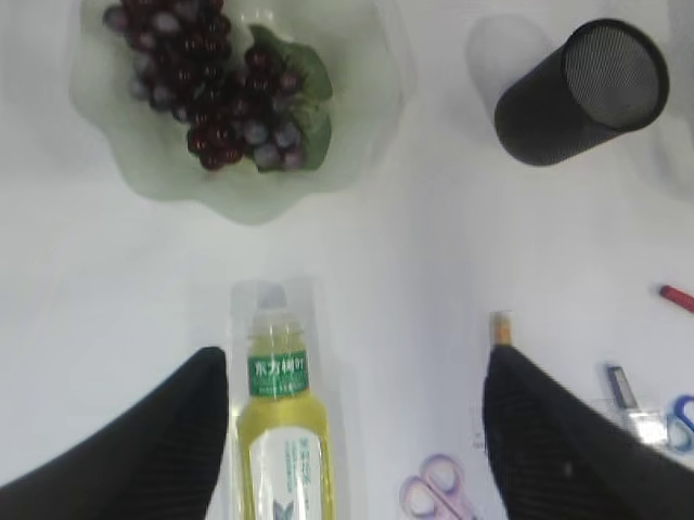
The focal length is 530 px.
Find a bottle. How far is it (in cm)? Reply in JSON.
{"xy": [283, 430], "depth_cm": 33.9}
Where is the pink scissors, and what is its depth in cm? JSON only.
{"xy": [432, 495], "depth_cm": 41.3}
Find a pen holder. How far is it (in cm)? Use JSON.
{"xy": [601, 87], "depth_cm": 43.4}
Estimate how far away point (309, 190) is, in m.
0.367
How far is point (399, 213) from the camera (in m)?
0.432
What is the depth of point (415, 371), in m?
0.421
